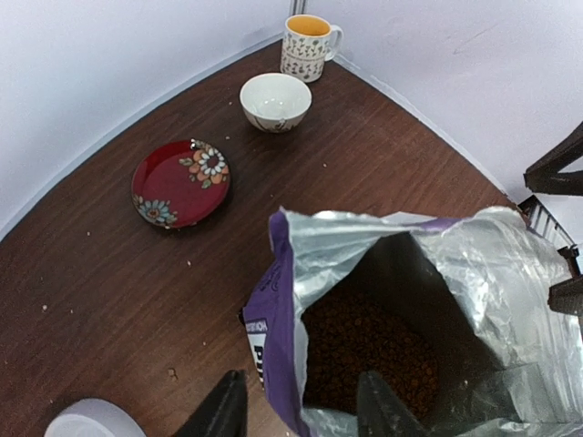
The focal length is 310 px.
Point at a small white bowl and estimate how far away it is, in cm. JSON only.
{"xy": [276, 99], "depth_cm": 51.4}
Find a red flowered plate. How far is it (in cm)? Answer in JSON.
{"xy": [180, 182], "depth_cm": 44.9}
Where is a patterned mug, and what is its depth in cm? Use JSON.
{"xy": [306, 47], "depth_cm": 49.3}
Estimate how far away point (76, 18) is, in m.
0.290
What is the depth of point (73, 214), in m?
0.410
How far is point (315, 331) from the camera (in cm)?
31.3
